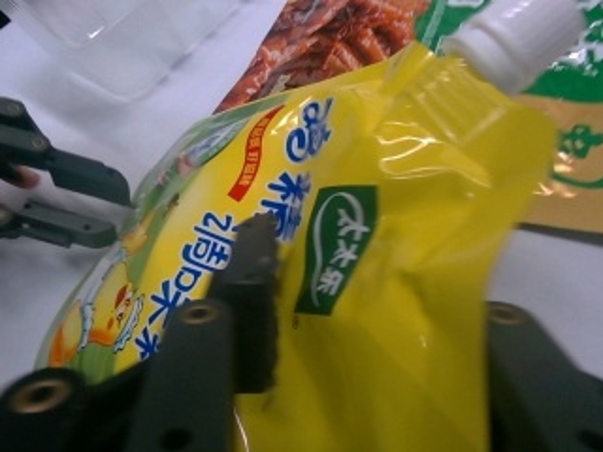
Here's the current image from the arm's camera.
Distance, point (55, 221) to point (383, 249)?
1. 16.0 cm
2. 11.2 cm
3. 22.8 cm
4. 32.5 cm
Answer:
1. 16.0 cm
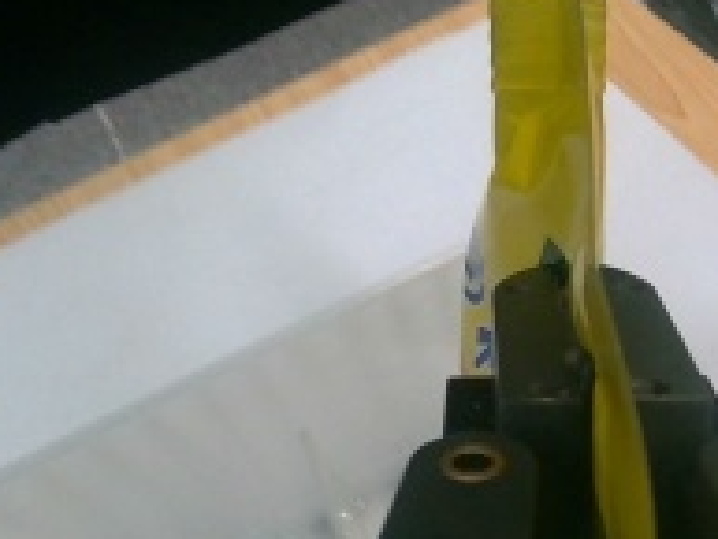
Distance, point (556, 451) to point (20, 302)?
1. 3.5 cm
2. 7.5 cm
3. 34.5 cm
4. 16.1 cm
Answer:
3. 34.5 cm
